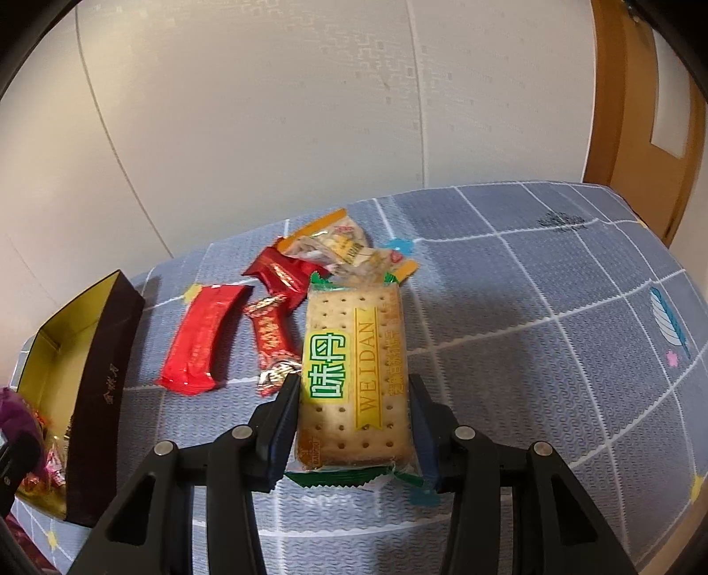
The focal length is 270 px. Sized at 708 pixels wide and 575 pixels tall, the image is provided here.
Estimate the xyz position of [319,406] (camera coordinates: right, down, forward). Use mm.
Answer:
(-13, 40, 106)

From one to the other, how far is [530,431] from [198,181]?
1.365 ft

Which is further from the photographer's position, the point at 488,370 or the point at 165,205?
the point at 165,205

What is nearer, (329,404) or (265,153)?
(329,404)

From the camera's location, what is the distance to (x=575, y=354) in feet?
0.47

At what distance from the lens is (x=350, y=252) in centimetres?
19.0

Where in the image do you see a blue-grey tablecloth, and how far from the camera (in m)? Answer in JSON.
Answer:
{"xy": [531, 310], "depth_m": 0.175}

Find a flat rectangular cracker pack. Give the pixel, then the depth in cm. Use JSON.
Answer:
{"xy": [354, 376], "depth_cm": 11.2}

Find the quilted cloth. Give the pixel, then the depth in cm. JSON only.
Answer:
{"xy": [553, 332], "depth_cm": 15.9}

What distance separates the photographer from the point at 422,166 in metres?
0.32

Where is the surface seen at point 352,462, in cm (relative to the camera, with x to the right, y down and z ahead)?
(0.0, 5.9, 9.3)

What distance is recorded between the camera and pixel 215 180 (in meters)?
0.29

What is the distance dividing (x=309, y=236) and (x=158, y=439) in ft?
0.66

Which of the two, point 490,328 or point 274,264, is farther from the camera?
point 274,264

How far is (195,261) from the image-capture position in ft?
0.94

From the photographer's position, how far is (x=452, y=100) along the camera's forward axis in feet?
0.82

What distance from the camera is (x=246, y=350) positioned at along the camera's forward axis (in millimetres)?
194

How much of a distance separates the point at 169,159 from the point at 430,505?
421mm

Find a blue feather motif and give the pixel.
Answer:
(668, 325)

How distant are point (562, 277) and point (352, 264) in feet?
0.62

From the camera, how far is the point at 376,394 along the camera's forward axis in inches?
4.23
